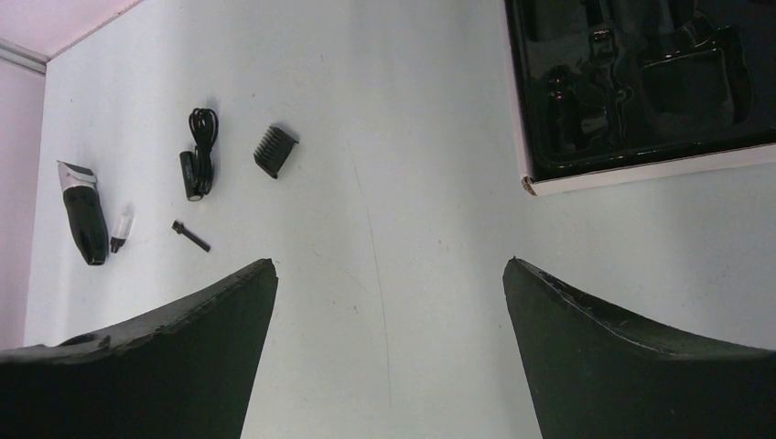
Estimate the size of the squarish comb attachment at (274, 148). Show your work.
Real size: about 4.8 cm
Edges: (263, 168), (285, 132)
Apparent size = sqrt((285 - 263)^2 + (168 - 132)^2) = 42 px
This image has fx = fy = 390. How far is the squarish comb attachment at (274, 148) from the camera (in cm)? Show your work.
Distance = focal length * real size / apparent size = 390 * 4.8 / 42 = 44.6 cm
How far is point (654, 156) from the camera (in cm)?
24.0
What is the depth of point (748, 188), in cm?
26.1
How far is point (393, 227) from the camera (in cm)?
37.4
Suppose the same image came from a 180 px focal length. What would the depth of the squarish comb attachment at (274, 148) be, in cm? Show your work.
Distance = focal length * real size / apparent size = 180 * 4.8 / 42 = 20.6 cm
